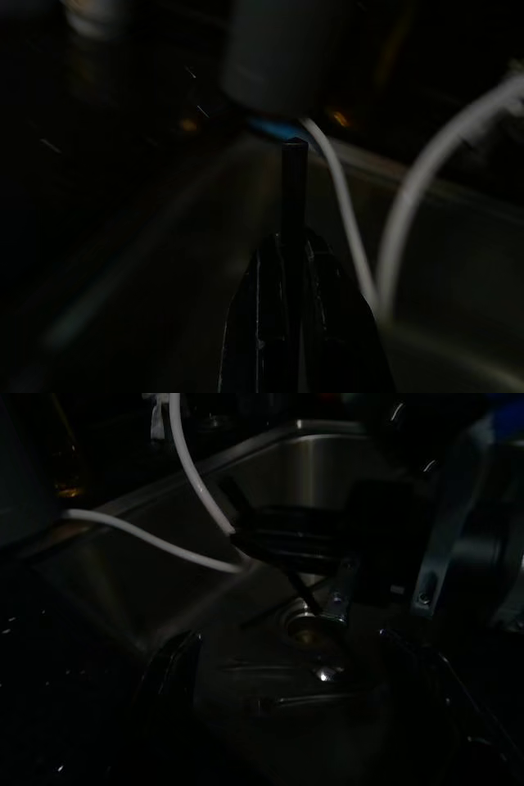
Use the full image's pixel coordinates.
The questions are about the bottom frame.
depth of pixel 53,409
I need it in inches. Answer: about 13.6 in
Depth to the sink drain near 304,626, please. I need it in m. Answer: about 0.503 m
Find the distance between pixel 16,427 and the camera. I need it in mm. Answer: about 295 mm
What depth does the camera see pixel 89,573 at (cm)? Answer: about 37.0 cm
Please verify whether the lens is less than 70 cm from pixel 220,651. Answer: yes
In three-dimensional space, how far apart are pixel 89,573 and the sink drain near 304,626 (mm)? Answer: about 299 mm
